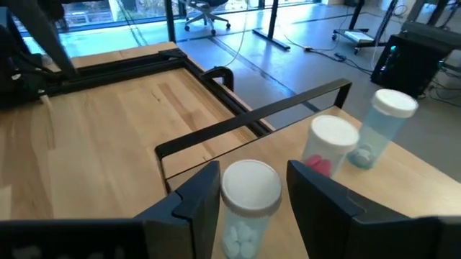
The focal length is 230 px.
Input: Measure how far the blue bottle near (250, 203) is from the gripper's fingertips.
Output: About 2.1 cm.
